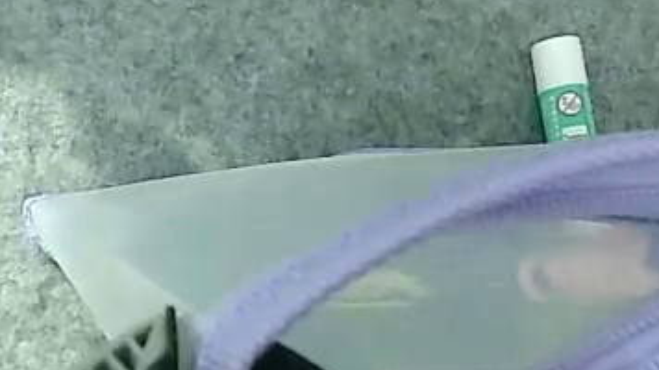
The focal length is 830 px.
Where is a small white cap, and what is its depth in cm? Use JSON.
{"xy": [558, 56], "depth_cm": 34.0}
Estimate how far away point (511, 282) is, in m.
0.296
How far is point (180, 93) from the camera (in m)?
0.319
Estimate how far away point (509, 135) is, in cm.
34.8
